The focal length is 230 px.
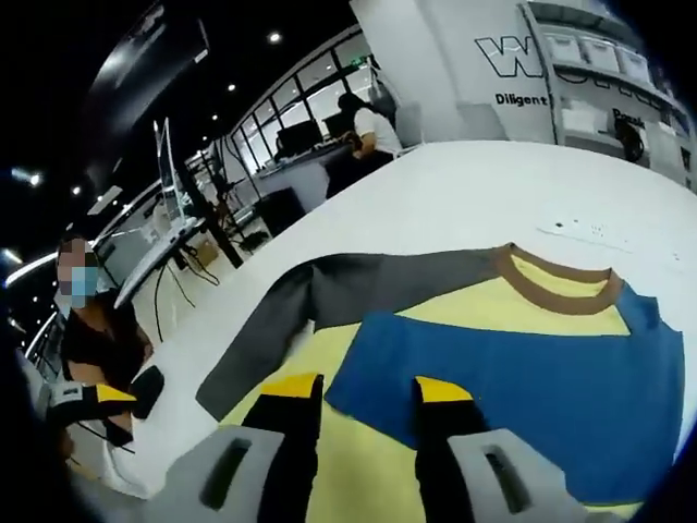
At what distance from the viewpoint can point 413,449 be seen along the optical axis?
0.307ft

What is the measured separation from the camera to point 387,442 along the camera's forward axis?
0.101 meters

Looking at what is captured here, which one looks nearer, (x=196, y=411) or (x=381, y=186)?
(x=196, y=411)

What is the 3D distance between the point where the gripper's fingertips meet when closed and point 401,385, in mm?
17

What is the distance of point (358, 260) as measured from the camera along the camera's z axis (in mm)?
211

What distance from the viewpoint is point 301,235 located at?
12.65 inches

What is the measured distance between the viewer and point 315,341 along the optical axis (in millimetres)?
172

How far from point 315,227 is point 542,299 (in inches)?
11.38

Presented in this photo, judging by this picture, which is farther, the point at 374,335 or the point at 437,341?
the point at 374,335

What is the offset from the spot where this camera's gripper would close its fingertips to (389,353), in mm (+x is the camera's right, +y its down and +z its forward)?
(6, -4, 13)

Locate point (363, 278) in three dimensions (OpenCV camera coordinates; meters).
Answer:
(0.001, 0.004, 0.200)

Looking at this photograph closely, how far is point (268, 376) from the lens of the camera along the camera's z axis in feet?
0.544

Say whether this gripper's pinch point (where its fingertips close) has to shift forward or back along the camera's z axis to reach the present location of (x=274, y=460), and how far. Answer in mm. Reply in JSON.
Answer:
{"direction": "back", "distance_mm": 84}

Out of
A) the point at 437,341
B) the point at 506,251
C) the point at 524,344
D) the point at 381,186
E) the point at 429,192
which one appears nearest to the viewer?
the point at 524,344

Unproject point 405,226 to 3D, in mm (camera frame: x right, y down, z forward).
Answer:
(46, -49, 235)

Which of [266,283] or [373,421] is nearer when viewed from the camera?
[373,421]

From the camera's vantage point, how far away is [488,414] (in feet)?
0.295

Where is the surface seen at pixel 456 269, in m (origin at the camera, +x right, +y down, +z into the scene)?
(0.072, -0.003, 0.165)

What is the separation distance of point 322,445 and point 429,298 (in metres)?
0.124

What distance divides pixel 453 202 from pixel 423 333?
6.29 inches

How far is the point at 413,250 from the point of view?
0.205m

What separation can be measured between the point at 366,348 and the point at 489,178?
246 mm

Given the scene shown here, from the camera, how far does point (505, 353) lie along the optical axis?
0.354ft

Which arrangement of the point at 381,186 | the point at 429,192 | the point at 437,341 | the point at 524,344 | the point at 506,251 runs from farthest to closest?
the point at 381,186
the point at 429,192
the point at 506,251
the point at 437,341
the point at 524,344

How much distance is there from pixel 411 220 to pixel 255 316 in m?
0.198

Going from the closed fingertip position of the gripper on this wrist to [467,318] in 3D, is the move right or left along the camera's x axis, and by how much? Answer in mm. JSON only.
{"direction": "right", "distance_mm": 57}

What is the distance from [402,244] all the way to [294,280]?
4.54 inches
